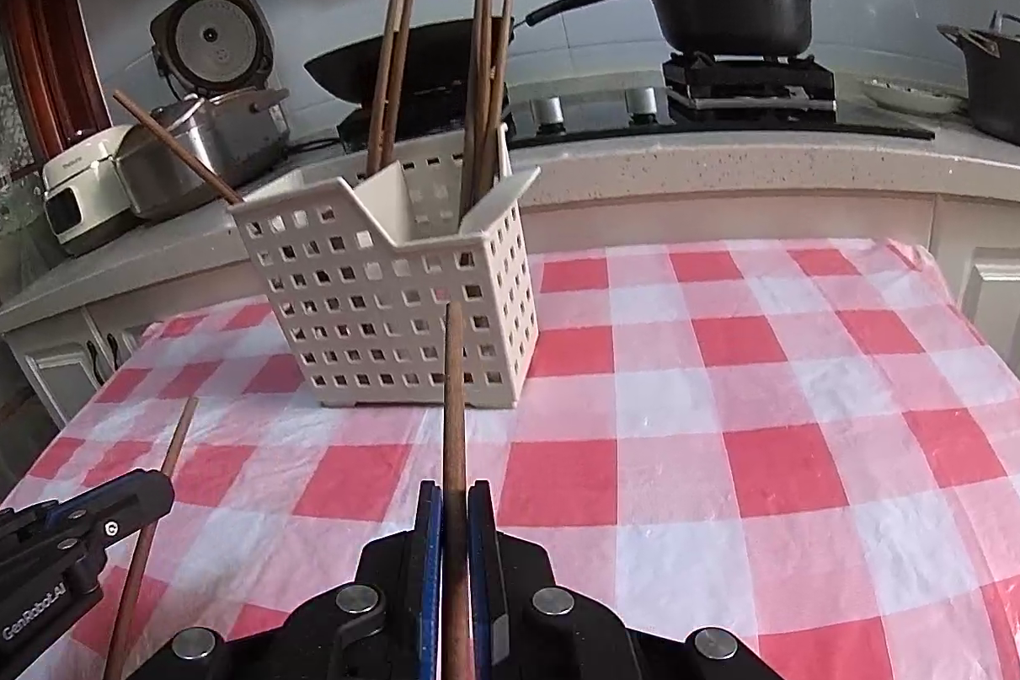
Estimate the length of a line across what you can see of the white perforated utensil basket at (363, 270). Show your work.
True size ≈ 14.2 cm
Edges: (384, 403), (386, 167)
Apparent size = sqrt((386 - 384)^2 + (403 - 167)^2) = 236 px
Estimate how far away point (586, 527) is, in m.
0.217
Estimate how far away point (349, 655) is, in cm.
7.1
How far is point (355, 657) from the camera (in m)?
0.070
